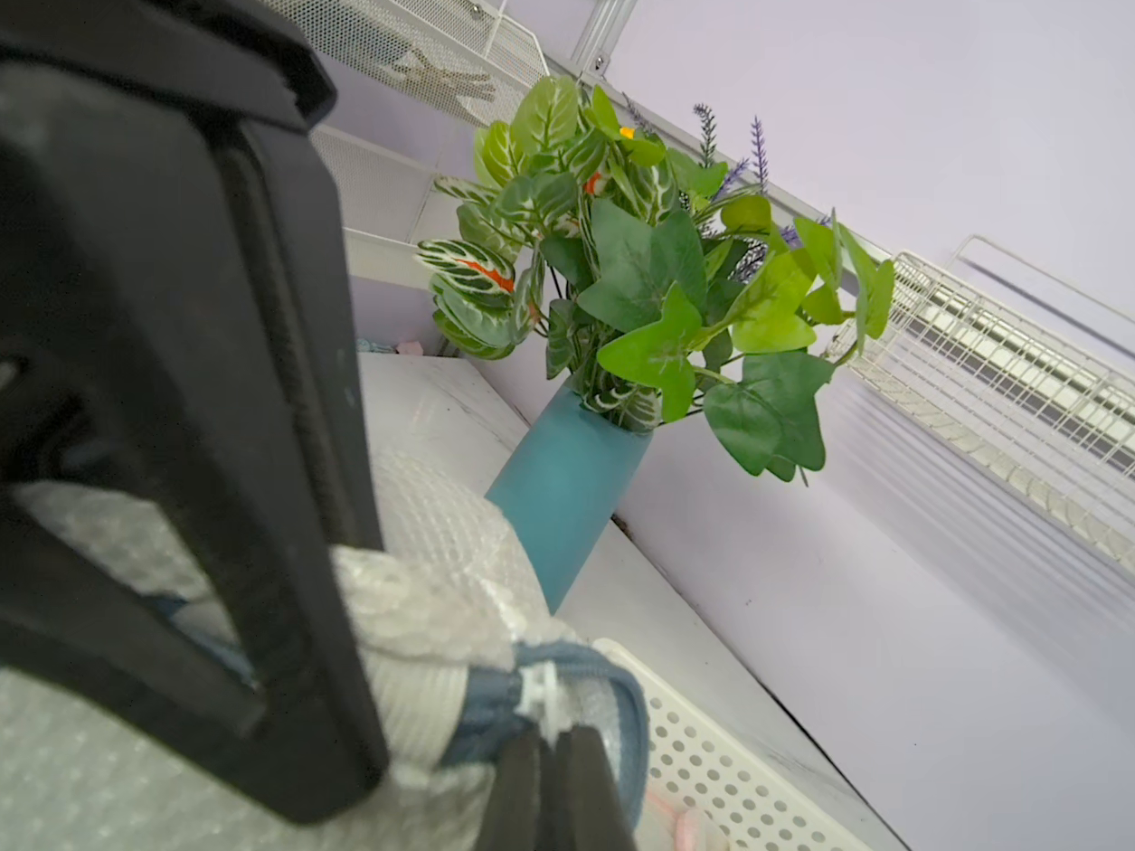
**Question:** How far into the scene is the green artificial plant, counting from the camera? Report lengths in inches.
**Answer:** About 11.6 inches

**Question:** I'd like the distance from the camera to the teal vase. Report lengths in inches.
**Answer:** About 16.2 inches

